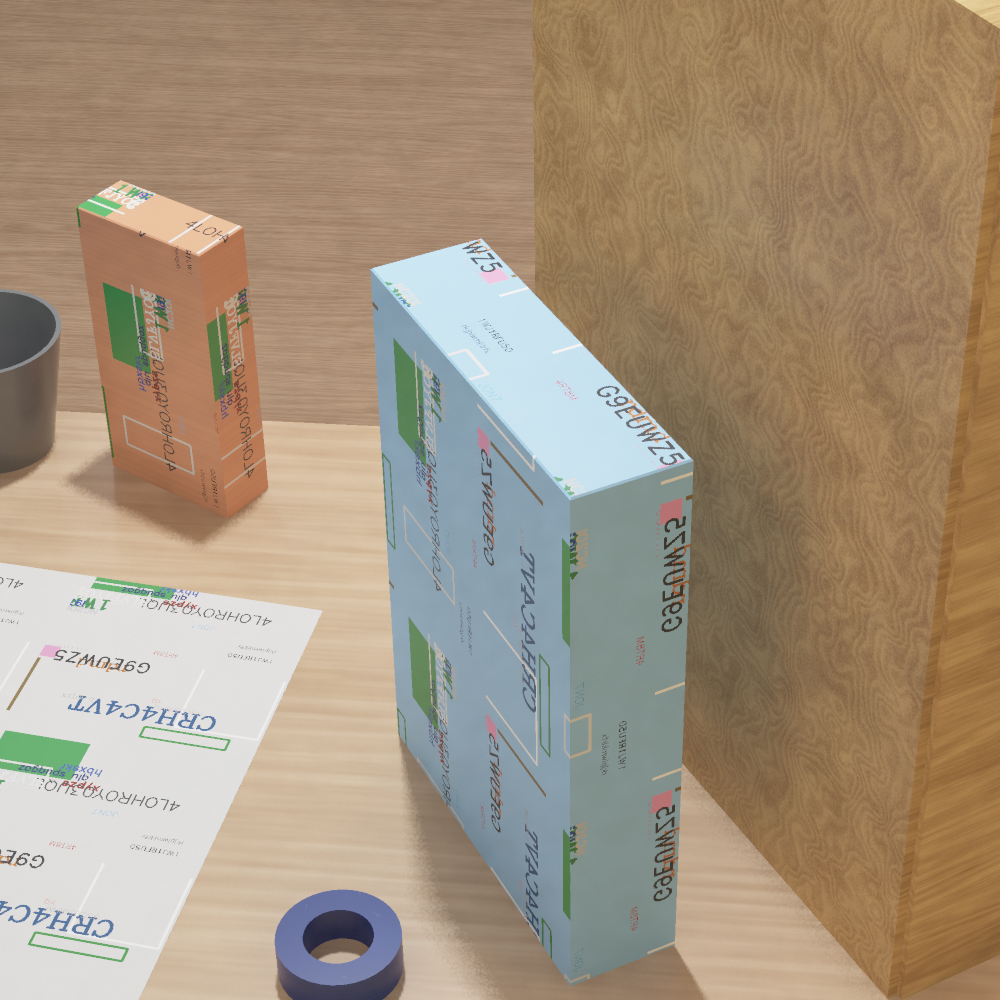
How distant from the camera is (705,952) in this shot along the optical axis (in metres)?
1.088

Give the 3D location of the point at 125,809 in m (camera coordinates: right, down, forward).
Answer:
(-0.182, 0.151, 1.167)

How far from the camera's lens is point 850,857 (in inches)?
41.50

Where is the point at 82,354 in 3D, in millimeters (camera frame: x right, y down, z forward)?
(-465, -162, 2671)

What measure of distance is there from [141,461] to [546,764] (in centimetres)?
44.0

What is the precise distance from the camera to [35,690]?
1.237m

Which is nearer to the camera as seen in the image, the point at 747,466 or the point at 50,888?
the point at 747,466

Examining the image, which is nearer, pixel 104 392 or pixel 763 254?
pixel 763 254

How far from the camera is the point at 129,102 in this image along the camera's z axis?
3140mm

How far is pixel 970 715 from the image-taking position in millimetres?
971

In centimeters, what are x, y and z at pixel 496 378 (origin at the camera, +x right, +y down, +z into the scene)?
(-0.1, -4.9, 96.9)

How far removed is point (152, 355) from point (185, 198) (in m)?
1.666

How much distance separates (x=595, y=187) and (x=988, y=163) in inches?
11.68

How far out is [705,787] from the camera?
117.0cm

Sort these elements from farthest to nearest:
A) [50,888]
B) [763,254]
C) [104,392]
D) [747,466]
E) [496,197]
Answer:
[496,197], [104,392], [50,888], [747,466], [763,254]

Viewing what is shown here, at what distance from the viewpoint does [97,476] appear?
1.383 meters

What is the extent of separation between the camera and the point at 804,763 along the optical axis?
1.066 meters

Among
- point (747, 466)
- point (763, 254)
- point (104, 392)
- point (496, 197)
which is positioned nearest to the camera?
point (763, 254)

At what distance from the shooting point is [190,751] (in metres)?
1.198

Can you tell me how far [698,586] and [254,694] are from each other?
0.257 meters

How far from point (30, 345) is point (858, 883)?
616mm

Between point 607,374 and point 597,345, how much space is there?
157mm

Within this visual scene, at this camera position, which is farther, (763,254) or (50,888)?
(50,888)
